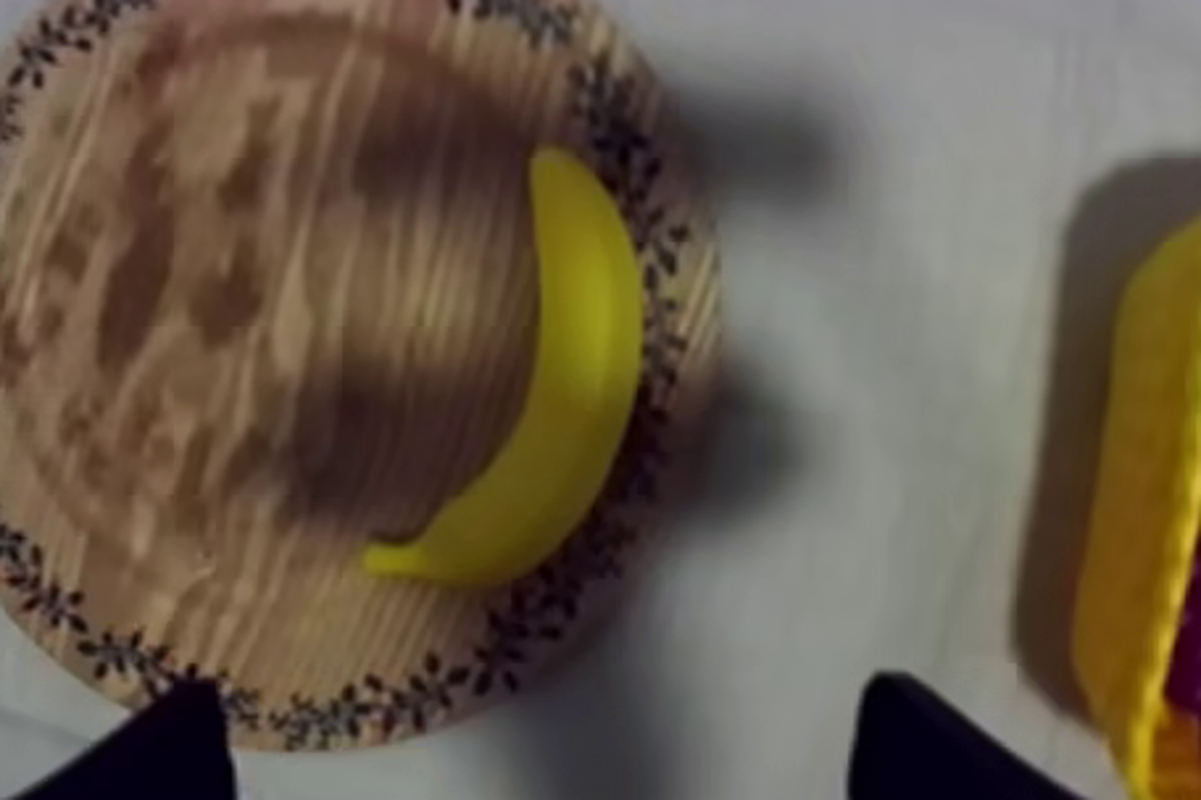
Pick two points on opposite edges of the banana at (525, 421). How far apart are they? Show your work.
Real size: about 12.4 cm
Edge pixels: (457, 582), (616, 210)
Apparent size = sqrt((616 - 457)^2 + (582 - 210)^2) = 405 px
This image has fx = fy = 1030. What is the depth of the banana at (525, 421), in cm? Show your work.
Distance from the camera = focal length * real size / apparent size = 1030 * 12.4 / 405 = 31.5 cm
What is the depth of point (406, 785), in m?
0.359
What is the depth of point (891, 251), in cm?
32.8
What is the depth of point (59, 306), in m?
0.339
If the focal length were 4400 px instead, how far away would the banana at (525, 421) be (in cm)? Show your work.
Distance from the camera = focal length * real size / apparent size = 4400 * 12.4 / 405 = 134.7 cm
